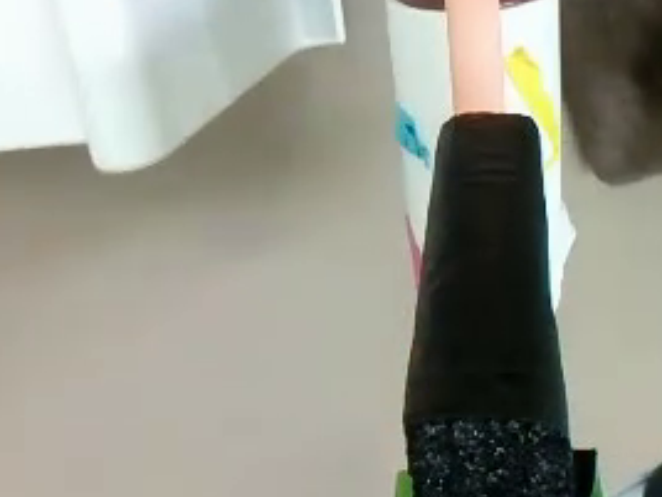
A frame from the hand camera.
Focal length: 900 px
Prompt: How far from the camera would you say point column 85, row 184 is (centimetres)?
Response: Roughly 33.0 centimeters.

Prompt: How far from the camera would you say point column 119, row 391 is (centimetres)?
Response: Roughly 37.0 centimeters.

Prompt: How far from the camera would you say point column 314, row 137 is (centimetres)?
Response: Roughly 36.0 centimeters.

